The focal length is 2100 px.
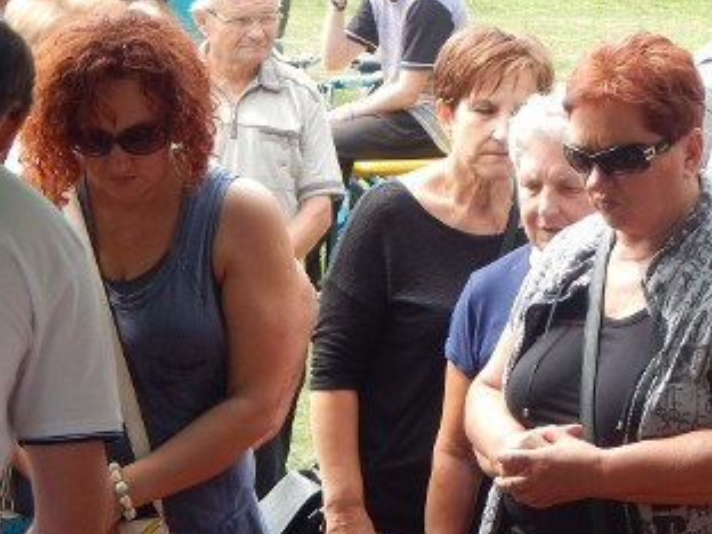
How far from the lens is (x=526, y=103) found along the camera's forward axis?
4.24 meters

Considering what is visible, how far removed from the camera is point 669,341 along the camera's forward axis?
3.36 metres

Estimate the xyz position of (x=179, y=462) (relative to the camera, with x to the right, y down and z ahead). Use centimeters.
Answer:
(-30, 33, 352)

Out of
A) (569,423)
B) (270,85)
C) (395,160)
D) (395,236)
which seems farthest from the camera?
(395,160)

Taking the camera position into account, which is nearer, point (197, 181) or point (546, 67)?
point (197, 181)

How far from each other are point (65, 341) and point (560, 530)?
1174 mm

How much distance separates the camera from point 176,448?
3.53 metres

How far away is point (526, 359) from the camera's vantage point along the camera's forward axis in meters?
3.57

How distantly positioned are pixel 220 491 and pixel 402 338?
754 mm

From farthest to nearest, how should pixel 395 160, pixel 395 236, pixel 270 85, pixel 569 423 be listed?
1. pixel 395 160
2. pixel 270 85
3. pixel 395 236
4. pixel 569 423

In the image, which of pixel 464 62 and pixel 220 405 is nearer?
pixel 220 405

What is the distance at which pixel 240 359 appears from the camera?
3.60 metres

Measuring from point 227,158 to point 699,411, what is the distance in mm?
3250

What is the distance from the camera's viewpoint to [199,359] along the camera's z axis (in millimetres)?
3588

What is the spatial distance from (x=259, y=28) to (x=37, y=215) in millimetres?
3880

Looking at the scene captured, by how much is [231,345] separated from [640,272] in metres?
0.71

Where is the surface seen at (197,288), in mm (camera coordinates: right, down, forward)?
(-269, 37, 3587)

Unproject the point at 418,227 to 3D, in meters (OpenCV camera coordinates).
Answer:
(0.13, -0.08, 4.31)

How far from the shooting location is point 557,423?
348cm

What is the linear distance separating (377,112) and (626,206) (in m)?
5.64

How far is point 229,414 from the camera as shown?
3.56 meters

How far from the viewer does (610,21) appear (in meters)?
17.7

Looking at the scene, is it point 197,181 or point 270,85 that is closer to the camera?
point 197,181
